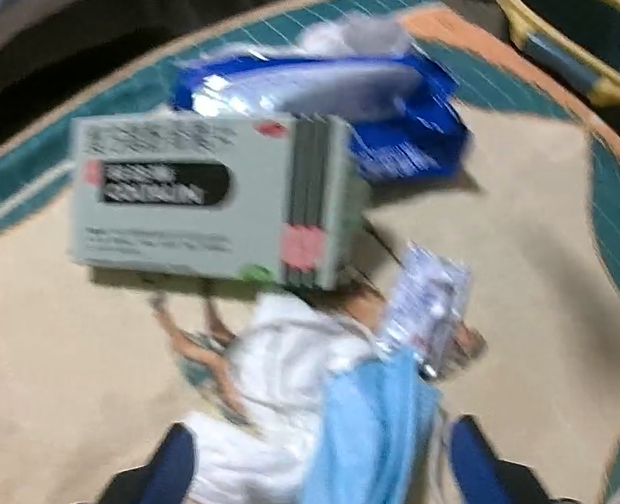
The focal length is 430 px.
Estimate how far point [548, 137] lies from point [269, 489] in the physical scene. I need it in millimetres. ~260 millimeters
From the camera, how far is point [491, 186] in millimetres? It's 226 millimeters away.
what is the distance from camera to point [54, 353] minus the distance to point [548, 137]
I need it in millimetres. -66 millimeters, approximately.
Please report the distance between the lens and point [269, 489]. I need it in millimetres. That's 140 millimeters.
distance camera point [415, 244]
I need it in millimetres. Somewhere near 204 millimeters.
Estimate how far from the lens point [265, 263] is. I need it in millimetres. About 182 millimeters.
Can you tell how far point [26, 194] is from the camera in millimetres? Approximately 230 millimeters.
